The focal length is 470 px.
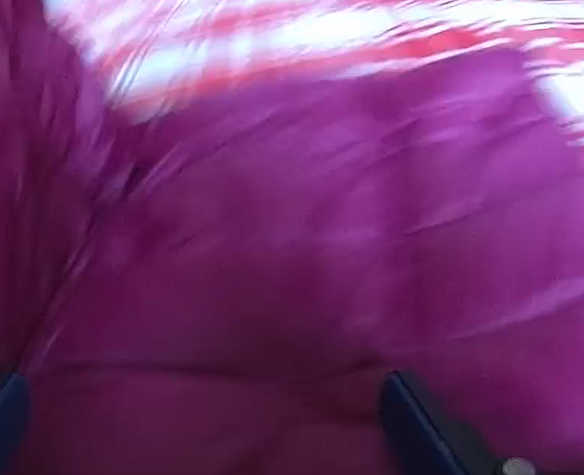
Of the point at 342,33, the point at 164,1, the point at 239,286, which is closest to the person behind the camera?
the point at 239,286

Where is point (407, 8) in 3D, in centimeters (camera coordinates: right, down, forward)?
(11.7, -21.2, 39.4)

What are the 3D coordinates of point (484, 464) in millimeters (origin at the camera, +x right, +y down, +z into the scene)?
(37, 41, 74)

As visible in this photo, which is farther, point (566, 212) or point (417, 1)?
point (417, 1)

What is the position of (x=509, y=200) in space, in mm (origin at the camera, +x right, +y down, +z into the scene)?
(91, -15, 179)

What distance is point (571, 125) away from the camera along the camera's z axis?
223 mm

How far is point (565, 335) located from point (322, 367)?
0.082 m

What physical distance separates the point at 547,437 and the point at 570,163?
0.131 m

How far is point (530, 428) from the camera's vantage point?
4.45 inches

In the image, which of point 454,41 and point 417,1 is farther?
point 417,1

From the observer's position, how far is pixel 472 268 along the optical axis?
158 millimetres

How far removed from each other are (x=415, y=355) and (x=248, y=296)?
6.3 centimetres

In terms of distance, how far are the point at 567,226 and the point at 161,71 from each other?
0.367 m

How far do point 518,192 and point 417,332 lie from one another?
0.082 metres

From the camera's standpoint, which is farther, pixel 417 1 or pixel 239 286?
pixel 417 1

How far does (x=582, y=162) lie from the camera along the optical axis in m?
0.189

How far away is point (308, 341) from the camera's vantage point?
149mm

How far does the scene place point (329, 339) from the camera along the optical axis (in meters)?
0.148

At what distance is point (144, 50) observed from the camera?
468 millimetres

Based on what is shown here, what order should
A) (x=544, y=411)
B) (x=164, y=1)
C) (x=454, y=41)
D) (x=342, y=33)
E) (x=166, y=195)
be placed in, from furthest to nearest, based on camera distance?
1. (x=164, y=1)
2. (x=342, y=33)
3. (x=454, y=41)
4. (x=166, y=195)
5. (x=544, y=411)

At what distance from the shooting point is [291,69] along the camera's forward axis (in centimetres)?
34.4

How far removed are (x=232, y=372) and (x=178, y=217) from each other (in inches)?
3.41

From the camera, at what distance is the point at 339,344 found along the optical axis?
5.74 inches
